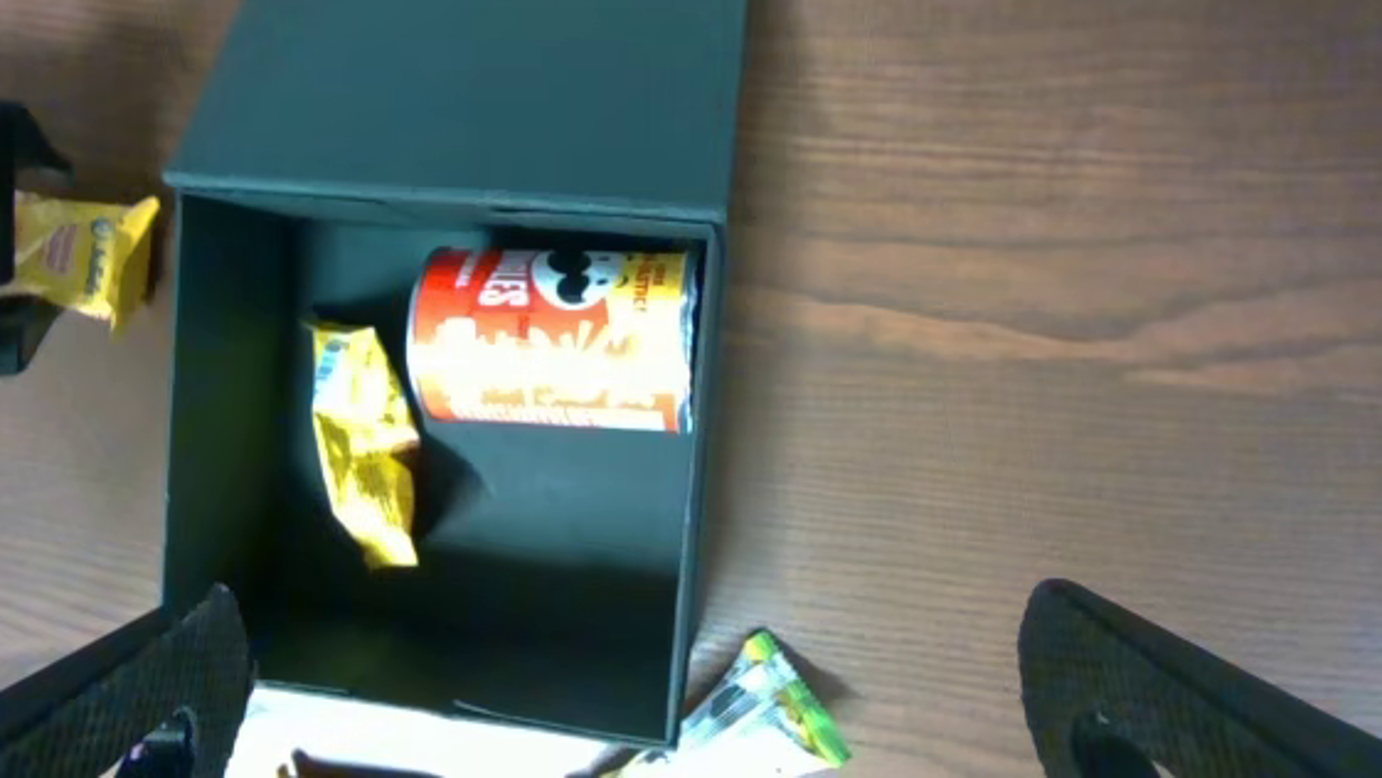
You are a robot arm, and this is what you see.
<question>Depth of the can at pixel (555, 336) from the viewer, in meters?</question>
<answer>0.28 meters or so.</answer>
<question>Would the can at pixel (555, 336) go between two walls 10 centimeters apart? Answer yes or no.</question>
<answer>yes</answer>
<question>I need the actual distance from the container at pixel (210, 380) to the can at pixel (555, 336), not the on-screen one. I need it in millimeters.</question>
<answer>It comes to 139 millimeters.</answer>
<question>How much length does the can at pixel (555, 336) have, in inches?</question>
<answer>It measures roughly 4 inches.</answer>
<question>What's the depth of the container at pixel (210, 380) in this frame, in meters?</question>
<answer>Depth: 0.31 meters.</answer>
